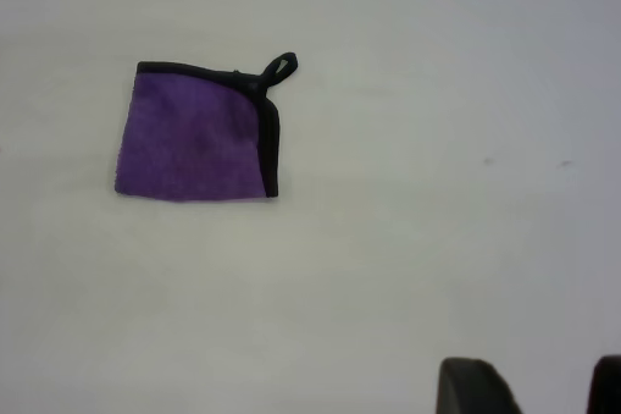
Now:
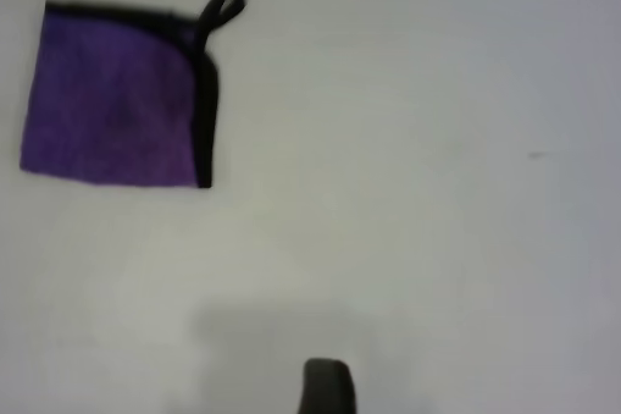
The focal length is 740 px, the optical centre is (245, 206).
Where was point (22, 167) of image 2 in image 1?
[117, 192]
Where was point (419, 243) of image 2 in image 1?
[475, 238]
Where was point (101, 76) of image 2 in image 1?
[181, 117]
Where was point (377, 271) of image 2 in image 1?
[439, 262]
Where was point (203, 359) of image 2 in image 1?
[282, 342]
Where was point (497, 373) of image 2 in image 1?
[573, 347]
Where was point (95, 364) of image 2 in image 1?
[182, 348]
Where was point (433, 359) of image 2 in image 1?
[507, 337]
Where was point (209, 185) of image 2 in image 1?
[276, 196]
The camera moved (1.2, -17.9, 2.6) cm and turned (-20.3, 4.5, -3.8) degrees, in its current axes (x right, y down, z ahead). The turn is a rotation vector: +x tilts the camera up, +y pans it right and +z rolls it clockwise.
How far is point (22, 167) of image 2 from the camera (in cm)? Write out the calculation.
In image 1: (117, 192)
Lens distortion: small
With the camera's turn undone = (117, 192) rotated by (20.3, -4.5, 3.8) degrees = (54, -98)
Parallax in y = -98 - 167 = -265 px
Pixels from centre = -98 - 206 = -304 px
Depth = (focal length * move down - pixels from centre * move ahead) / parallax = (740 * (-17.9) - (-304) * 2.6) / (-265) = (-13246 - (-790.4)) / (-265) = -12455.6 / (-265) = 47.0 cm
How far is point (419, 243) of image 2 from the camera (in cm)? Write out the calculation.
In image 1: (475, 238)
Lens distortion: small
With the camera's turn undone = (475, 238) rotated by (20.3, -4.5, 3.8) degrees = (427, -16)
Parallax in y = -16 - 243 = -259 px
Pixels from centre = -16 - 206 = -222 px
Depth = (focal length * move down - pixels from centre * move ahead) / parallax = (740 * (-17.9) - (-222) * 2.6) / (-259) = (-13246 - (-577.2)) / (-259) = -12668.8 / (-259) = 48.9 cm
